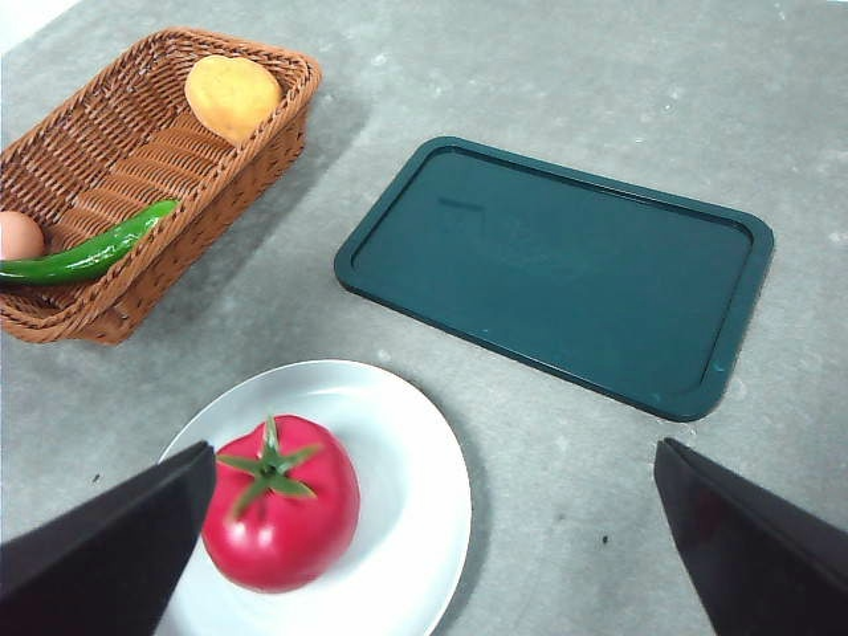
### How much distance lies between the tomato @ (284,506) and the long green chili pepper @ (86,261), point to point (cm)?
25.7 centimetres

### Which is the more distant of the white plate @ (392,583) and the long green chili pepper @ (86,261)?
the long green chili pepper

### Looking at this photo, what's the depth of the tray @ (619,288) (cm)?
38.9 centimetres

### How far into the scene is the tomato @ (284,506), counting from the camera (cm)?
27.5 centimetres

